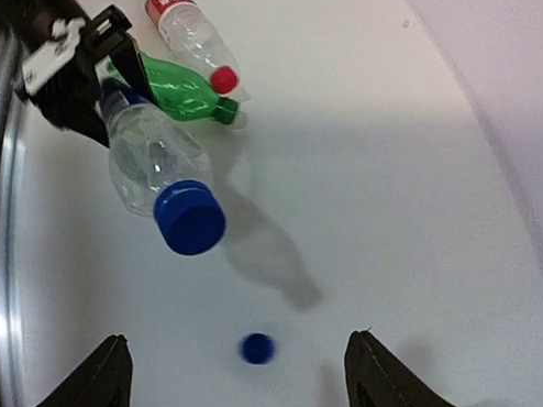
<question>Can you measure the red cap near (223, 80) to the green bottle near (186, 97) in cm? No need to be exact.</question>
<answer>5 cm</answer>
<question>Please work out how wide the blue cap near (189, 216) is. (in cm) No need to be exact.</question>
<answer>3 cm</answer>
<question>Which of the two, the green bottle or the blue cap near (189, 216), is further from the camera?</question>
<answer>the green bottle</answer>
